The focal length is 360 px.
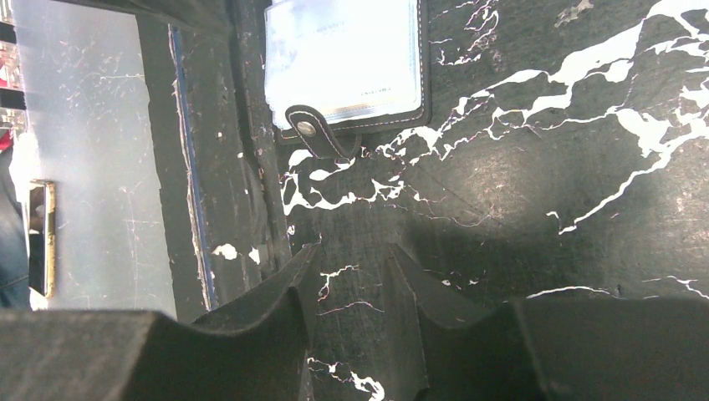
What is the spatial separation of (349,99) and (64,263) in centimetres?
51.6

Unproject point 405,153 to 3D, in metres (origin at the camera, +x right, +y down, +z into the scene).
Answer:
(0.026, -0.026, 0.185)

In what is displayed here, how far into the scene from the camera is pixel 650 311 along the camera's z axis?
0.034 m

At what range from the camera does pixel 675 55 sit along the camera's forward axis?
124 mm

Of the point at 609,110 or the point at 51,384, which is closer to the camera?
the point at 51,384

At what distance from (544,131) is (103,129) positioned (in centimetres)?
43.8

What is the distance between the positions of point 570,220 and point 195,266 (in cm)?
27.5

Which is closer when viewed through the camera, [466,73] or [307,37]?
[466,73]

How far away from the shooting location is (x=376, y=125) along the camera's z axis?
0.628 feet

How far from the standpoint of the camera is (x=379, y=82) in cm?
17.9

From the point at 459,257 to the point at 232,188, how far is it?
180 mm

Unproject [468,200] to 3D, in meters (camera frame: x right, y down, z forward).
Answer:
(0.053, -0.002, 0.168)

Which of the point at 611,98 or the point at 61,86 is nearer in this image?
the point at 611,98

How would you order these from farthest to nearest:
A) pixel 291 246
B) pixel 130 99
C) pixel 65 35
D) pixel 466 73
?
1. pixel 65 35
2. pixel 130 99
3. pixel 291 246
4. pixel 466 73

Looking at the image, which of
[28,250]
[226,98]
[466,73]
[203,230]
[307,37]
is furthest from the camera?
[28,250]

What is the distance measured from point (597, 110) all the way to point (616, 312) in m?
0.132

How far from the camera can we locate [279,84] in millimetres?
215

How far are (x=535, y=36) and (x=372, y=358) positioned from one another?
179mm

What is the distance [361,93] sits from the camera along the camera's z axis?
18.4cm

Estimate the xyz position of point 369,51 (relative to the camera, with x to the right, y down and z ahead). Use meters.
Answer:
(0.007, -0.077, 0.182)

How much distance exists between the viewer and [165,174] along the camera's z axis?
1.060ft

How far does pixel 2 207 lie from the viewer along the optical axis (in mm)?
684

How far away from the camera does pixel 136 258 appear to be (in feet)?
1.194
